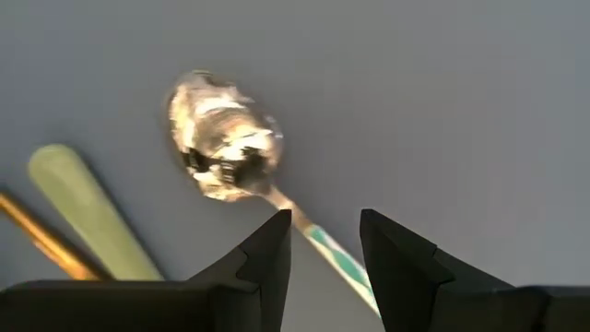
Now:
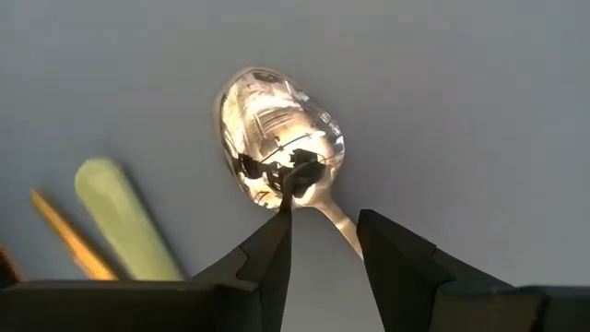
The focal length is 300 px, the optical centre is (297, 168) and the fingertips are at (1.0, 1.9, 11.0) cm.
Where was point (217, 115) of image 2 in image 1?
[164, 112]
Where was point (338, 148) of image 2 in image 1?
[278, 141]
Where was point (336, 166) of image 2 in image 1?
[276, 158]
